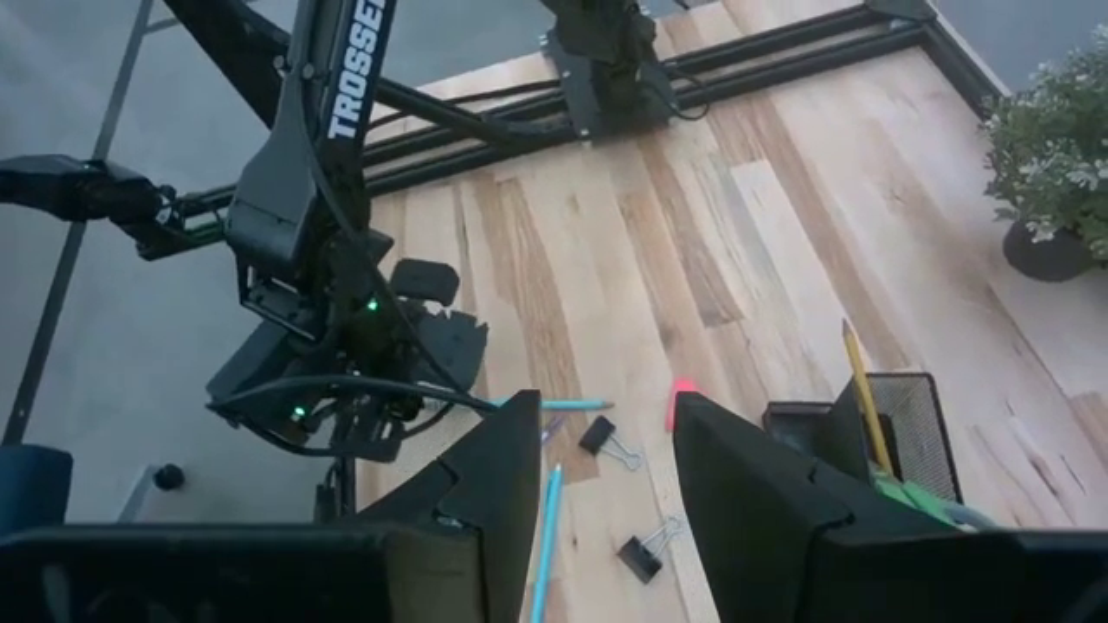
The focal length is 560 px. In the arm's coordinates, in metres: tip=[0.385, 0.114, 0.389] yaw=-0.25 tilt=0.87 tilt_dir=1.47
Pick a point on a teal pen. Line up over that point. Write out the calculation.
Teal pen: pixel (556, 475)
Where the gripper would land: (652, 567)
Error right in the picture ≈ -0.081 m
Error up in the picture ≈ 0.077 m
Picture right, in the arm's axes = (cos(yaw), sin(yaw)) = (cos(-0.25), sin(-0.25)) = (0.969, -0.247)
Picture up, in the arm's axes = (-sin(yaw), cos(yaw)) = (0.247, 0.969)
Move = error right × picture right + error up × picture up = -0.081 × (0.969, -0.247) + 0.077 × (0.247, 0.969) = (-0.059, 0.095) m
Goal = tip + move = (0.385, 0.114) + (-0.059, 0.095) = (0.326, 0.209) m
Distance to move = √((-0.059)² + 0.095²) = 0.112 m
Lined up to begin with (within 0.02 m)? 0.112 ≥ 0.02, so no
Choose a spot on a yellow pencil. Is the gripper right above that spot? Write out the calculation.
Yellow pencil: pixel (863, 390)
Where the gripper would land: (652, 567)
Error right in the picture ≈ 0.160 m
Error up in the picture ≈ 0.109 m
Picture right, in the arm's axes = (cos(yaw), sin(yaw)) = (cos(-0.25), sin(-0.25)) = (0.969, -0.247)
Picture up, in the arm's axes = (-sin(yaw), cos(yaw)) = (0.247, 0.969)
Move = error right × picture right + error up × picture up = 0.160 × (0.969, -0.247) + 0.109 × (0.247, 0.969) = (0.182, 0.066) m
Goal = tip + move = (0.385, 0.114) + (0.182, 0.066) = (0.567, 0.180) m
Distance to move = √(0.182² + 0.066²) = 0.194 m
Lined up (within 0.02 m)? 0.194 ≥ 0.02, so no
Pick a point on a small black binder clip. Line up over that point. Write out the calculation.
Small black binder clip: pixel (598, 440)
Where the gripper would land: (652, 567)
Error right in the picture ≈ -0.042 m
Error up in the picture ≈ 0.107 m
Picture right, in the arm's axes = (cos(yaw), sin(yaw)) = (cos(-0.25), sin(-0.25)) = (0.969, -0.247)
Picture up, in the arm's axes = (-sin(yaw), cos(yaw)) = (0.247, 0.969)
Move = error right × picture right + error up × picture up = -0.042 × (0.969, -0.247) + 0.107 × (0.247, 0.969) = (-0.014, 0.114) m
Goal = tip + move = (0.385, 0.114) + (-0.014, 0.114) = (0.371, 0.228) m
Distance to move = √((-0.014)² + 0.114²) = 0.115 m
Lined up to begin with (within 0.02 m)? 0.115 ≥ 0.02, so no
